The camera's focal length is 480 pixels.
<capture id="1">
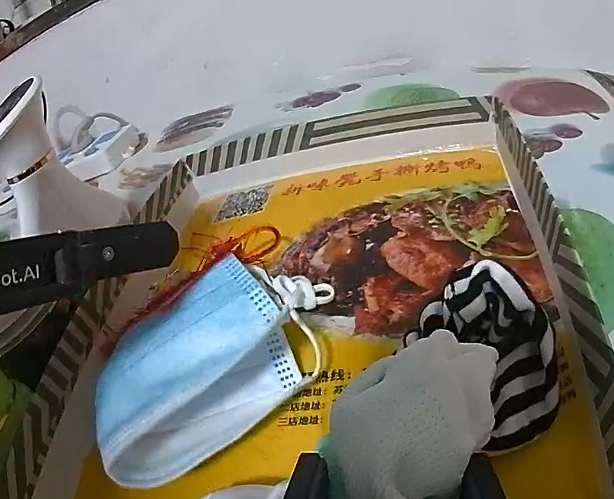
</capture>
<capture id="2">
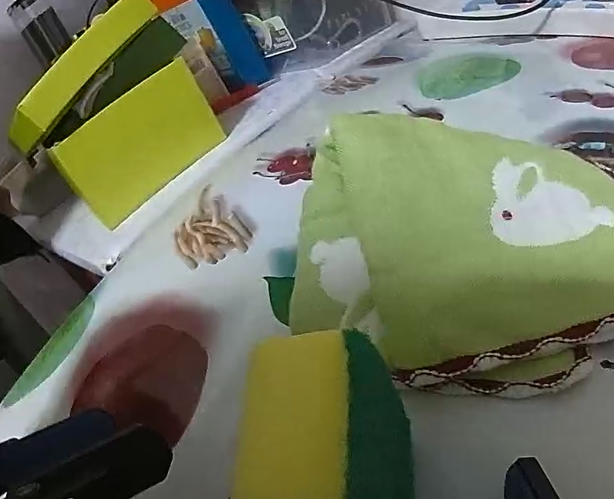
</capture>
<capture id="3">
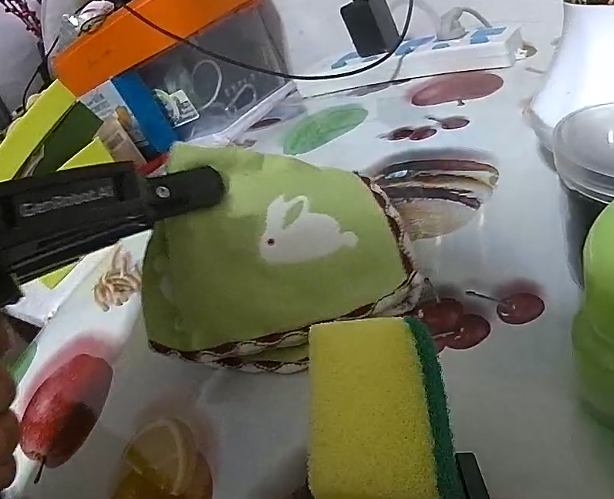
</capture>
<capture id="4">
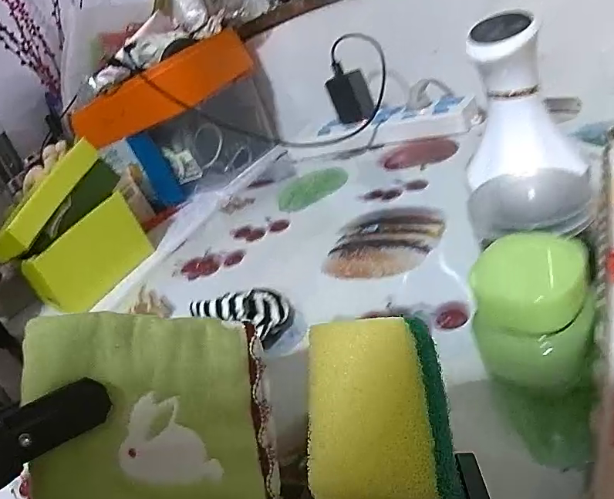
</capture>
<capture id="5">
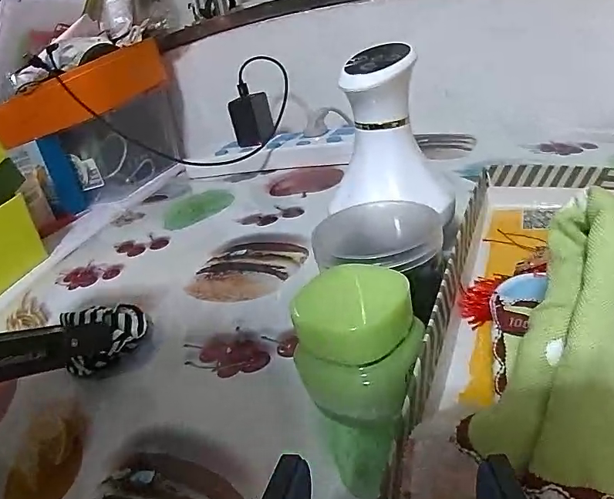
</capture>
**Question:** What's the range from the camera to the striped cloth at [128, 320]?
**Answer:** 32.4 cm

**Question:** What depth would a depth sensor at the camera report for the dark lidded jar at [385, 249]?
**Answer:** 23.2 cm

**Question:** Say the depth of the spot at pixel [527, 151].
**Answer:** 48.1 cm

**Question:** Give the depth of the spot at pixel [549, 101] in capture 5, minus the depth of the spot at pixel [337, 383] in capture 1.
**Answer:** 34.7 cm

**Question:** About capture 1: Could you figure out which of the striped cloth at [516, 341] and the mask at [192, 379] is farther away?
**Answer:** the mask

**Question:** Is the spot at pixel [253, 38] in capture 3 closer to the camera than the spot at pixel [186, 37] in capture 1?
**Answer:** no

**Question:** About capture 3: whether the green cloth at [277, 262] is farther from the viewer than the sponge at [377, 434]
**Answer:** yes

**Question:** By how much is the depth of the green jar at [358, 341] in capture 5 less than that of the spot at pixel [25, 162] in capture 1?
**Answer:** 6.6 cm

